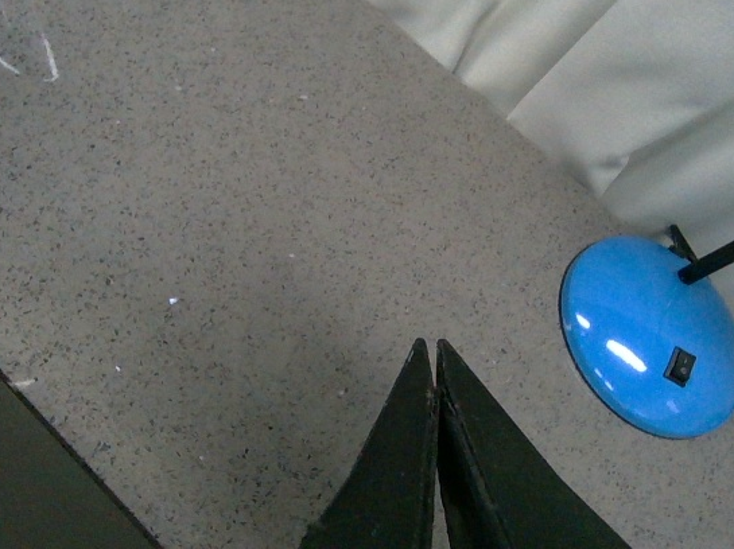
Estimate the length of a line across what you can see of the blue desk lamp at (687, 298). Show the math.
Actual size ~ 14.4 cm
Opposite edges: (676, 227), (710, 430)
Size in pixels = sqrt((710 - 676)**2 + (430 - 227)**2) = 206 px
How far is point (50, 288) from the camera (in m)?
0.27
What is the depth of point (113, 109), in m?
0.33
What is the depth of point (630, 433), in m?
0.33
